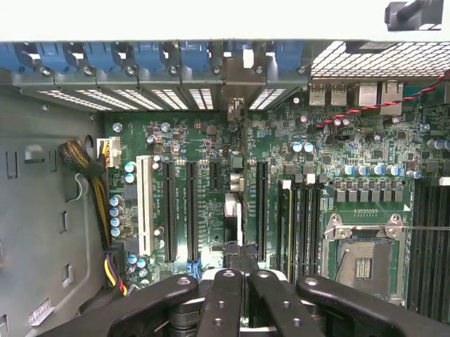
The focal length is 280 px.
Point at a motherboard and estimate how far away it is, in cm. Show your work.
Pixel: (300, 182)
Endpoints: (108, 181), (426, 202)
Size in pixels = √((426 - 108)² + (202 - 181)²) = 319 px
Physical size ≈ 28.6 cm
Depth = focal length · physical size / size in pixels = 280 · 28.6 / 319 = 25.1 cm
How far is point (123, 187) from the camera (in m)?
0.244
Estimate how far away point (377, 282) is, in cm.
25.4
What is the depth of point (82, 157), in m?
0.175
